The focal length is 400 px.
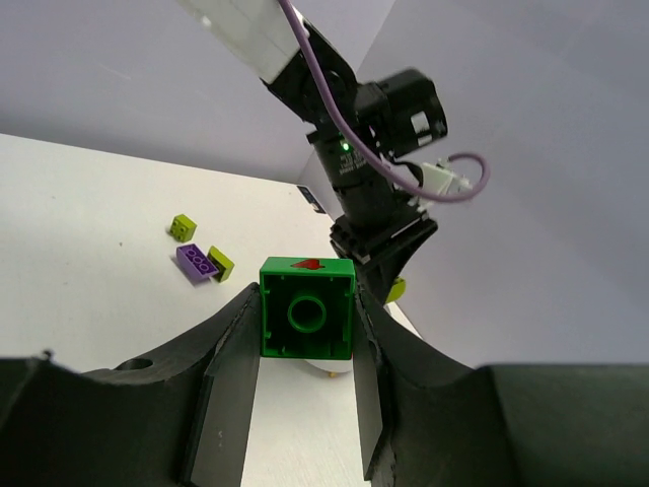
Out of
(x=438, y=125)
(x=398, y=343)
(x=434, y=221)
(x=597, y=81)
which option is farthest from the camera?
(x=597, y=81)

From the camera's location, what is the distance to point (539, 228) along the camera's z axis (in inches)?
23.93

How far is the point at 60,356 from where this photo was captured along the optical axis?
405mm

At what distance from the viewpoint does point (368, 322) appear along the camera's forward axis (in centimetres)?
10.6

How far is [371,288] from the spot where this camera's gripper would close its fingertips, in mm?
301

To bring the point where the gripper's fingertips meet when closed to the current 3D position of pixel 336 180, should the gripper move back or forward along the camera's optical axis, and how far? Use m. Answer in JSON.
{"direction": "forward", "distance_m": 0.237}

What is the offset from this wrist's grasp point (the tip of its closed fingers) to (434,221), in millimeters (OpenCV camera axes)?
(122, -46, 271)

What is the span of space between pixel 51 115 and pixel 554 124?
0.819m

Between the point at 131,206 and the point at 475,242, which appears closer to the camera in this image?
the point at 131,206

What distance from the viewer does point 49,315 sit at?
0.433m

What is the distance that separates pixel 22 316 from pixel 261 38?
378mm

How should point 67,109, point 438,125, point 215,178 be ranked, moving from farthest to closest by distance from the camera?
point 215,178 → point 67,109 → point 438,125

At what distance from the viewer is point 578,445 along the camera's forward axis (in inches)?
1.19

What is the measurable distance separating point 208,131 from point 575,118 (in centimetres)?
66.7

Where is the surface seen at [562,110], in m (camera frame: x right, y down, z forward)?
(0.356, -0.209, 0.589)

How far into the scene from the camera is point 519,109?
636 mm

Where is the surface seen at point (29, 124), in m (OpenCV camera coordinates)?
(-0.498, -0.211, 0.662)

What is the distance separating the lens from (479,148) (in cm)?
68.6

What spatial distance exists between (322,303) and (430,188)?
0.323 meters

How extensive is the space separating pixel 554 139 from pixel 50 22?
2.555 feet

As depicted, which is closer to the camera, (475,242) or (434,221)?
(434,221)

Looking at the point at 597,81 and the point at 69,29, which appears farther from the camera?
the point at 69,29

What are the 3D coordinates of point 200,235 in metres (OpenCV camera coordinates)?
(-0.209, -0.023, 0.666)

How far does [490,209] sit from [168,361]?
67.4cm

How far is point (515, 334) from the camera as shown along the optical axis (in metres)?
0.630

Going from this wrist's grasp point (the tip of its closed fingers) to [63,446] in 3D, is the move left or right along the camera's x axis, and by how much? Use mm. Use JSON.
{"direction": "left", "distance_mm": 22}

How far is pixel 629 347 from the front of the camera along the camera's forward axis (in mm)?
519
